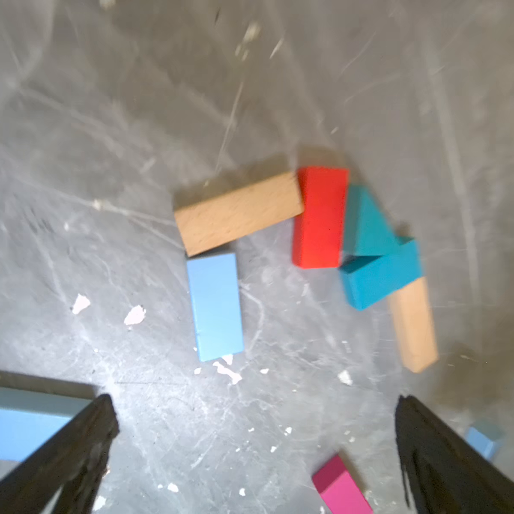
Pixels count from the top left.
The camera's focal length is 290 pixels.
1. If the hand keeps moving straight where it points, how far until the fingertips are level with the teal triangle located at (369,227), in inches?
Close to 4.1 inches.
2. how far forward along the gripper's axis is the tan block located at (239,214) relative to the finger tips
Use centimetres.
9.5 centimetres in the pointing direction.
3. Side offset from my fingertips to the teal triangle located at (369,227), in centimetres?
Probably 7.4 centimetres to the right.
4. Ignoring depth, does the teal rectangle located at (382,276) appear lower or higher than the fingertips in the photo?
The teal rectangle located at (382,276) is higher in the photo.
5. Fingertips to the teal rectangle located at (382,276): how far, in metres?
The gap is 0.149 metres.
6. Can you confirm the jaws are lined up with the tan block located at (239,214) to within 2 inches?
Yes.
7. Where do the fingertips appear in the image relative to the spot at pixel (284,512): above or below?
The fingertips appear above the spot at pixel (284,512) in the image.
